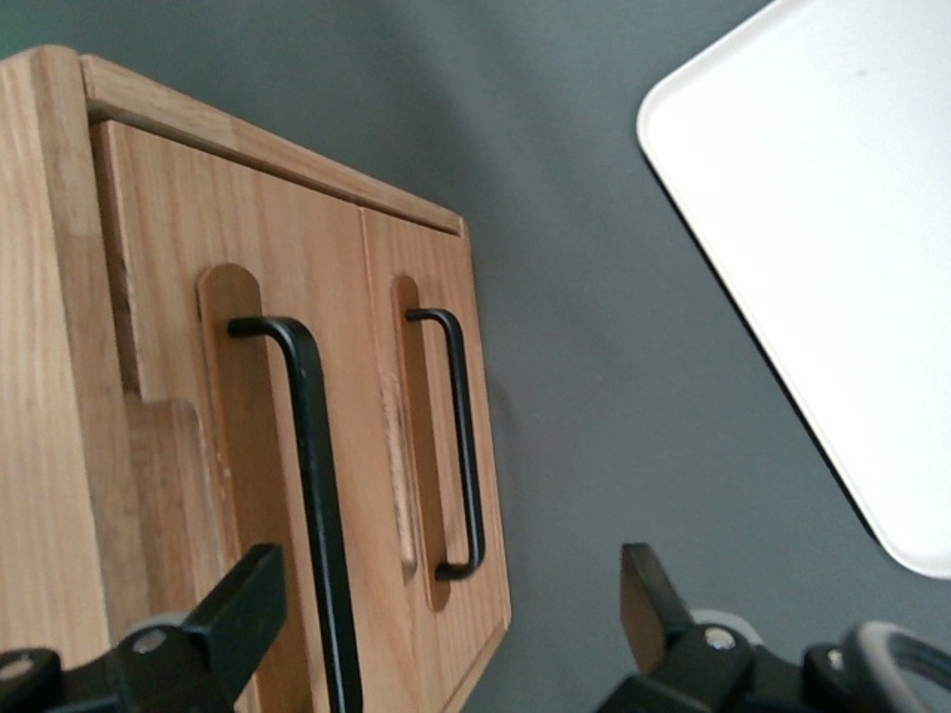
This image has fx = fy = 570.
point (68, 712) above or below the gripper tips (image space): Below.
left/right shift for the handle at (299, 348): 56 mm to the left.
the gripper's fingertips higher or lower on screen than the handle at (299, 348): Lower.
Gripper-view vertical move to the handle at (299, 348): Up.
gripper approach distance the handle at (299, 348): 56 mm.
